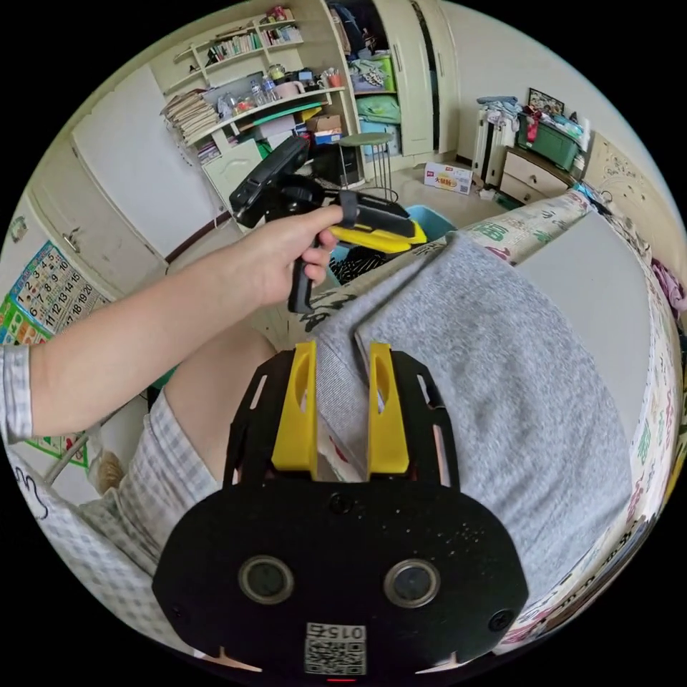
Estimate how far from the lens the point at (358, 383) is. A rough figure will do. Spell it out.
Answer: twenty-six centimetres
Give the depth of the point at (207, 211) relative to the camera. A rough figure will do. Spell it out.
Answer: one hundred sixty-nine centimetres
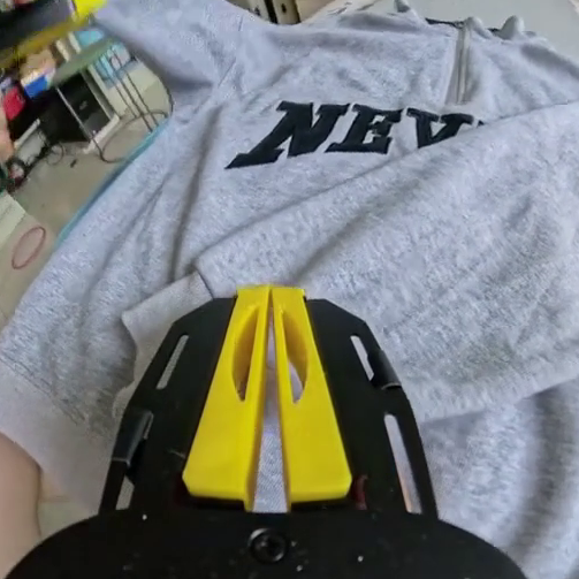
Estimate how far from the lens the point at (220, 205) is. A rough figure will do. Spell it out.
Answer: twenty-nine centimetres
Give the depth of the point at (545, 286) relative to the camera. A rough figure will do. Spell it out.
Answer: eighteen centimetres
